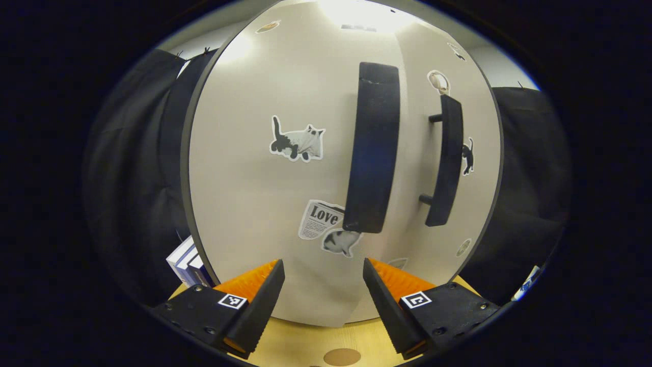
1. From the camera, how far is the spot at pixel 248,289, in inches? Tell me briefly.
Maybe 3.1 inches.
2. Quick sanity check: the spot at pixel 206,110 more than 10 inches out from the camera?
No
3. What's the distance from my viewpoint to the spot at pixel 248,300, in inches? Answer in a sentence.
I'd say 2.6 inches.
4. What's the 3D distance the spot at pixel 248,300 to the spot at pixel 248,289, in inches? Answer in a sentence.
They're about 0.6 inches apart.
